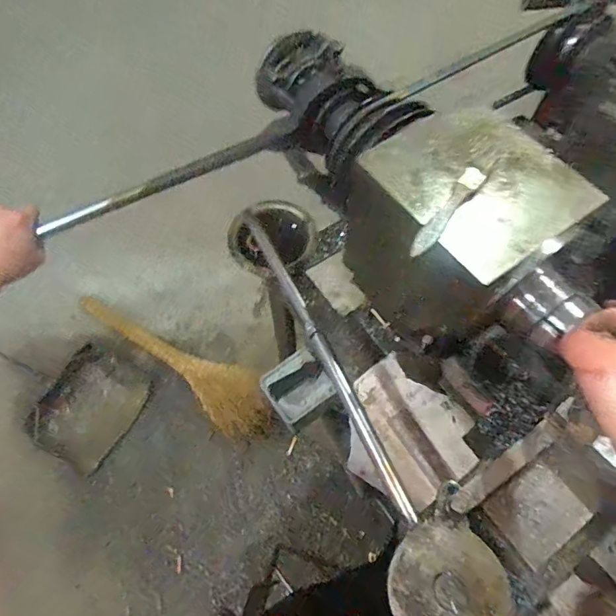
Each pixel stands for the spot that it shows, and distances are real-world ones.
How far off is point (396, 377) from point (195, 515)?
90.1cm

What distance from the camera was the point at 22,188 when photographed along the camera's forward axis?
0.580 metres

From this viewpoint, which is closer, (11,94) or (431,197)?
(431,197)

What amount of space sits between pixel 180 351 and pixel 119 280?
38.4cm

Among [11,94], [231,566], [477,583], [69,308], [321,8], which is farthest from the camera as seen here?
[69,308]

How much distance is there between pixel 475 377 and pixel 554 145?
1.068 ft

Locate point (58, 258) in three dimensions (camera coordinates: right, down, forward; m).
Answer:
(-0.781, -0.156, 1.413)

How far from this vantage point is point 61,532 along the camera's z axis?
1.176m

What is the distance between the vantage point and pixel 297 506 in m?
1.256

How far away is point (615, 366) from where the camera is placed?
1.077 feet

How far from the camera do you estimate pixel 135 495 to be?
49.65 inches

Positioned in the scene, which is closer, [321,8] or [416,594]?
[416,594]

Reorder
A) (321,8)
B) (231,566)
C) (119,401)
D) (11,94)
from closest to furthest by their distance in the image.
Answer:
(11,94)
(321,8)
(231,566)
(119,401)

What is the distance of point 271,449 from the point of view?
131.0cm

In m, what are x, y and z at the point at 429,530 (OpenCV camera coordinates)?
(0.110, 0.201, 0.407)

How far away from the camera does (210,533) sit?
1243 mm

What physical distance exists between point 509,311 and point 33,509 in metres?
1.303

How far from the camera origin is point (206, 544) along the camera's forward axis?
1230 mm

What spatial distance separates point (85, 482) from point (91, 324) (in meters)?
0.581

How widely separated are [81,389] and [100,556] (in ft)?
1.561

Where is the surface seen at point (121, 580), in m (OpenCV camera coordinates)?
(-0.479, 0.702, 1.162)

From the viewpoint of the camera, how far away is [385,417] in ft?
2.051
